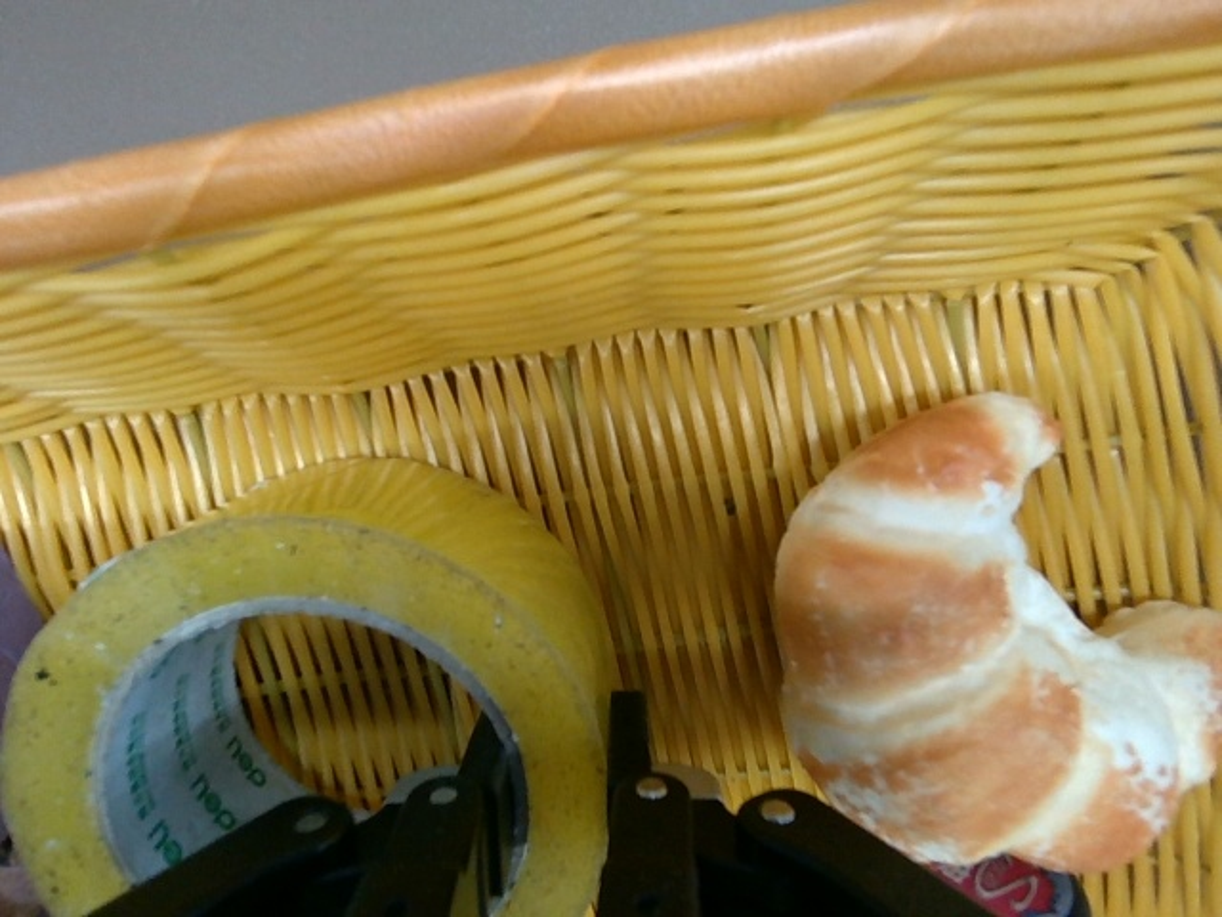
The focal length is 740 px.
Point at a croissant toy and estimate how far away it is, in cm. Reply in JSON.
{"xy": [974, 725], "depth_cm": 13.0}
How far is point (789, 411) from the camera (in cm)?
16.2
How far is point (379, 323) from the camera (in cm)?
13.6
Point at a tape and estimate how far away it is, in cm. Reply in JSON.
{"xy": [134, 763], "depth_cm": 13.6}
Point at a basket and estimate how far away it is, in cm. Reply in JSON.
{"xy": [621, 285], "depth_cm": 13.4}
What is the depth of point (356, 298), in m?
0.126
